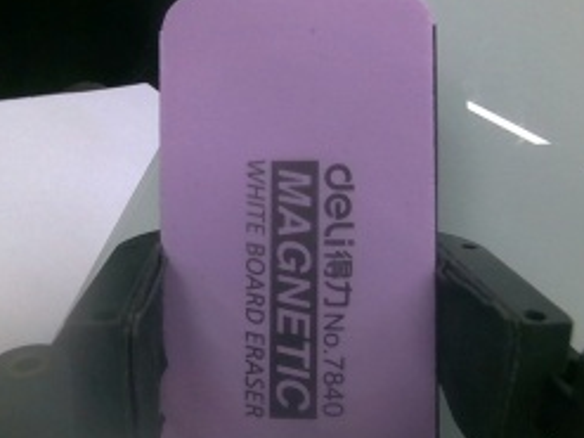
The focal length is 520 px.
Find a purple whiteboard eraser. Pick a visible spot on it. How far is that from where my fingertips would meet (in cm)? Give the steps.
Where the fingertips would meet: pixel (288, 268), depth ≈ 11.2 cm
Purple whiteboard eraser: pixel (299, 147), depth ≈ 8.6 cm
Forward = object depth - fingertip depth = 8.6 - 11.2 = -2.6 cm
Right of the fingertips ≈ 0.0 cm
Down from the fingertips ≈ -2.2 cm
Total distance = sqrt(forward^2 + right^2 + down^2) = sqrt((-2.6)^2 + 0.0^2 + (-2.2)^2) = 3.4 cm
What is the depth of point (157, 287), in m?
0.08
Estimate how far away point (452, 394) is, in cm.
8.4
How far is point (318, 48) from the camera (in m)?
0.09
